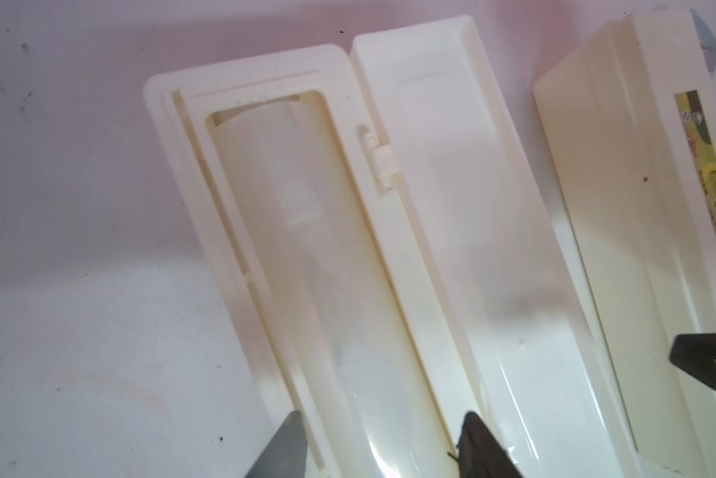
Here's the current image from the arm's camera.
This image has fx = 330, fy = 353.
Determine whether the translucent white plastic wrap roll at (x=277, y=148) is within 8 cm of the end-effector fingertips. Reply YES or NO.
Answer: NO
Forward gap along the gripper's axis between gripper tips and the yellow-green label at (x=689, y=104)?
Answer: 18.8 cm
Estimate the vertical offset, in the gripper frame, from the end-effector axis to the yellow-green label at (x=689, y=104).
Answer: up 6.5 cm
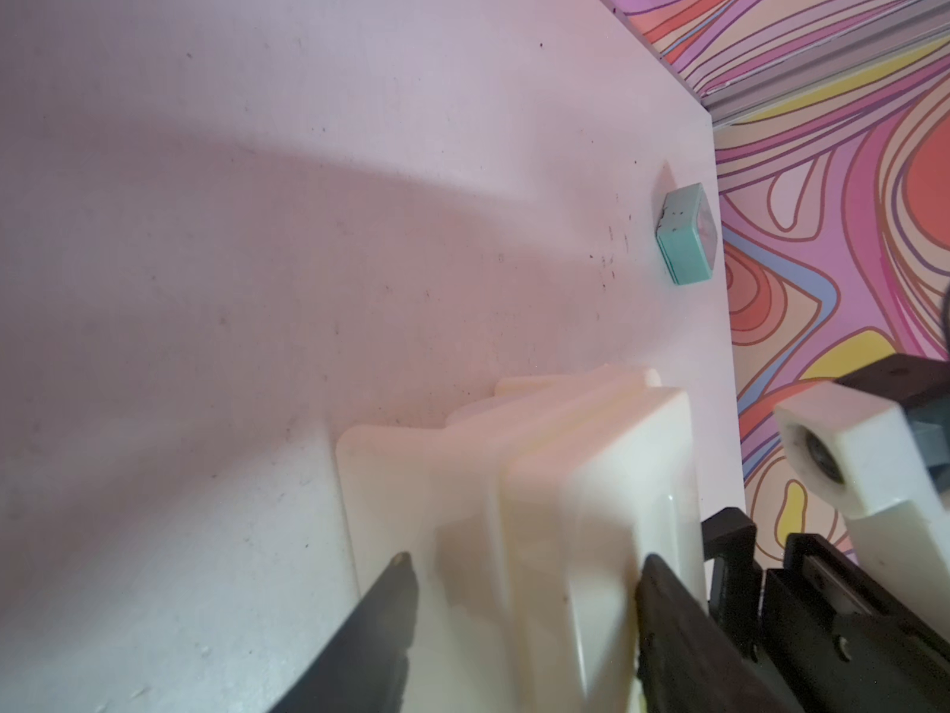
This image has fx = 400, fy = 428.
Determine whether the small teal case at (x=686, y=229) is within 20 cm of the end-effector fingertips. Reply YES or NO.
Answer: NO
